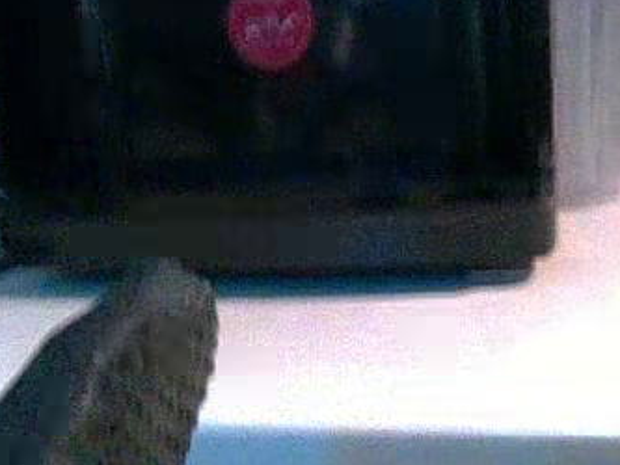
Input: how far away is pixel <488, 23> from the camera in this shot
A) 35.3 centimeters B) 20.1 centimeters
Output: A
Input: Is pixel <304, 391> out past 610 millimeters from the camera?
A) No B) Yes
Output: A
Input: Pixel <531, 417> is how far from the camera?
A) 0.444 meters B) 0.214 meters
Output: B
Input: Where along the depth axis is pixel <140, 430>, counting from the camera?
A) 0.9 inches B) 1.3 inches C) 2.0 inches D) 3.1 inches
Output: D
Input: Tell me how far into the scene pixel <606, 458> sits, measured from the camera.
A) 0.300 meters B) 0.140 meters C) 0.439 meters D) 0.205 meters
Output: D
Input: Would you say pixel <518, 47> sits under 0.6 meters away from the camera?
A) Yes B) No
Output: A
